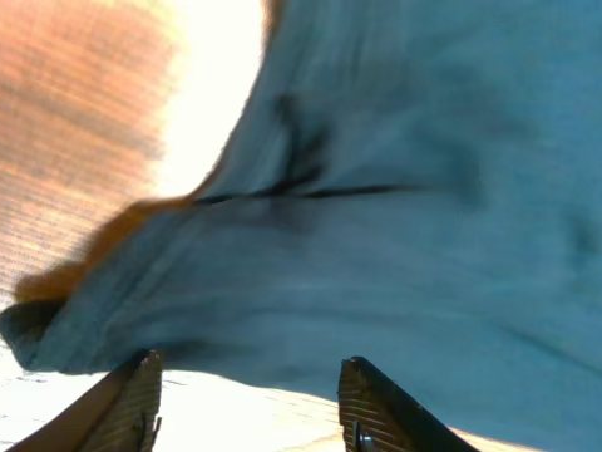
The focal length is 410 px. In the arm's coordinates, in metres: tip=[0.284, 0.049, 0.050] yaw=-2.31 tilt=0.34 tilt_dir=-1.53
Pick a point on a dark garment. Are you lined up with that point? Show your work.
Dark garment: at (415, 231)
Going straight down, the gripper lands at: (212, 285)
Offset right in the picture ≈ 0.086 m
Offset up in the picture ≈ 0.016 m
Picture right, in the arm's axes = (cos(yaw), sin(yaw)) = (cos(-2.31), sin(-2.31)) = (-0.674, -0.739)
Picture up, in the arm's axes = (-sin(yaw), cos(yaw)) = (0.739, -0.674)
Move = offset right × picture right + offset up × picture up = 0.086 × (-0.674, -0.739) + 0.016 × (0.739, -0.674) = (-0.046, -0.074) m
Target = tip + move = (0.284, 0.049) + (-0.046, -0.074) = (0.238, -0.025) m
Length of the move = √((-0.046)² + (-0.074)²) = 0.087 m
Lined up (within 0.02 m)? 0.087 ≥ 0.02, so no
